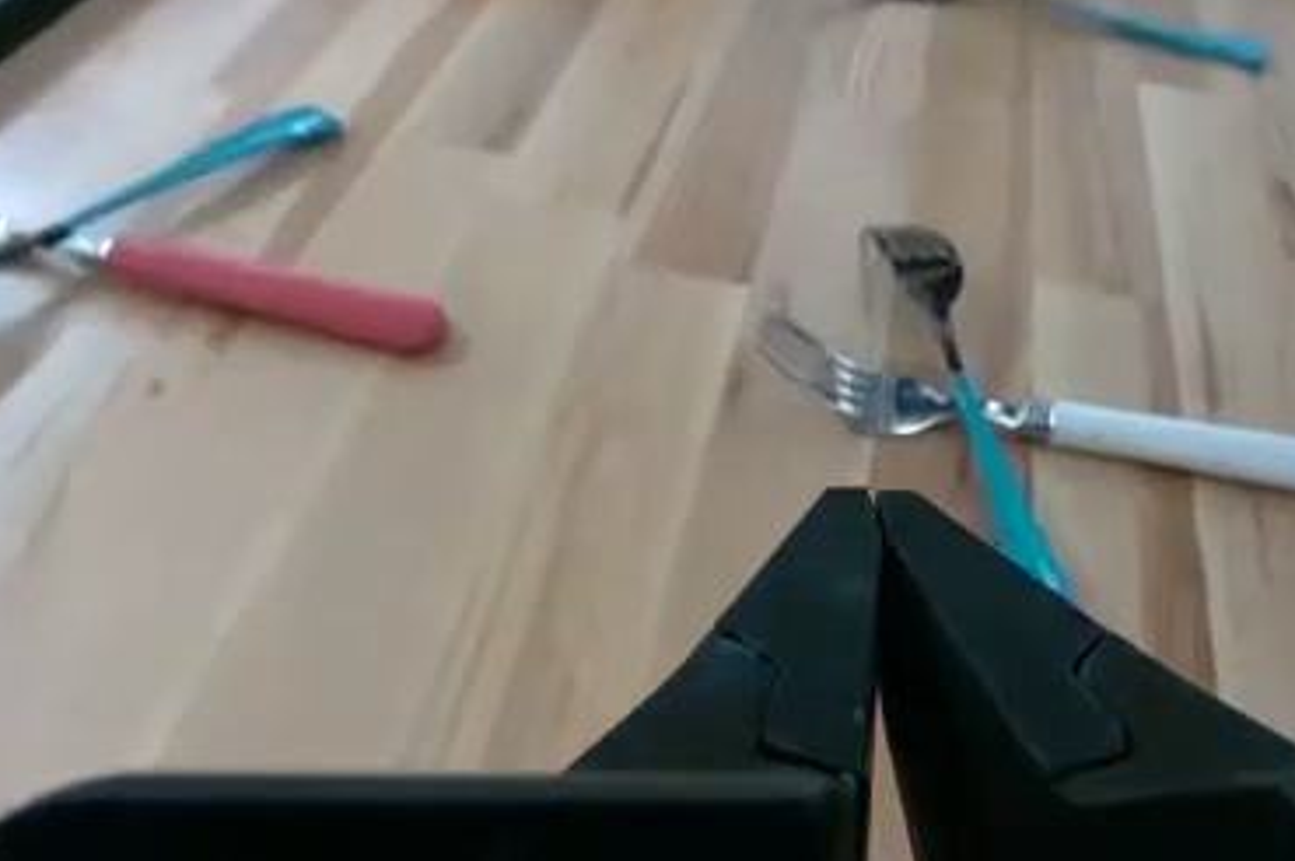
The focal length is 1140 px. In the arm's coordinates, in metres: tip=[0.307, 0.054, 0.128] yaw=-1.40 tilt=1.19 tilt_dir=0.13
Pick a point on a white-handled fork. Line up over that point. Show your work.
White-handled fork: at (890, 404)
Where the gripper would land: below the image
Error right in the image ≈ 0.033 m
Error up in the image ≈ 0.159 m
Image right, in the arm's axes = (cos(yaw), sin(yaw)) = (cos(-1.40), sin(-1.40)) = (0.170, -0.985)
Image up, in the arm's axes = (-sin(yaw), cos(yaw)) = (0.985, 0.170)
Move = error right × image right + error up × image up = 0.033 × (0.170, -0.985) + 0.159 × (0.985, 0.170) = (0.162, -0.005) m
Goal = tip + move = (0.307, 0.054) + (0.162, -0.005) = (0.469, 0.049) m
Distance to move = √(0.162² + (-0.005)²) = 0.162 m
Lined up already (within 0.02 m)? 0.162 ≥ 0.02, so no
